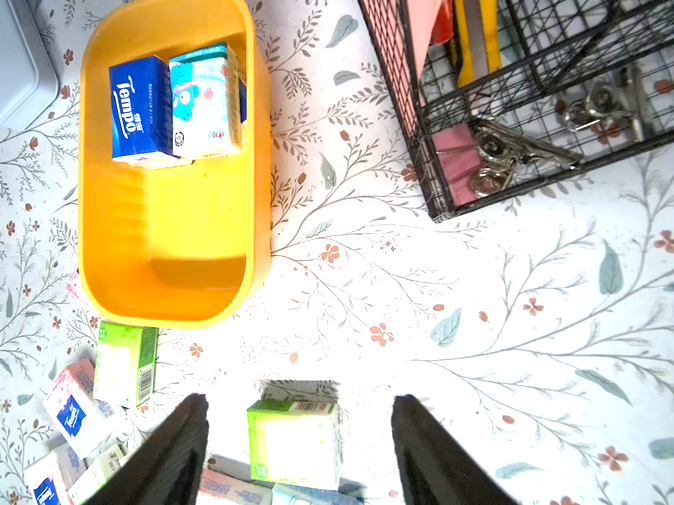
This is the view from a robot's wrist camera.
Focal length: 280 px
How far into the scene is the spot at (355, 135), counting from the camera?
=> 251 mm
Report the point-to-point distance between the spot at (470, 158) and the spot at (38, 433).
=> 535 mm
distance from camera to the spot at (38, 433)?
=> 304 mm
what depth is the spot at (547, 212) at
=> 230 mm
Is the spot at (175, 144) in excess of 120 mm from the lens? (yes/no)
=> yes
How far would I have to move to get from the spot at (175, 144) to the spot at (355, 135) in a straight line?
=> 151 mm
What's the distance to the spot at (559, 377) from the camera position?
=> 228 mm
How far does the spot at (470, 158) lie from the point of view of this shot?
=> 214 mm
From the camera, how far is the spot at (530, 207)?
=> 232 mm
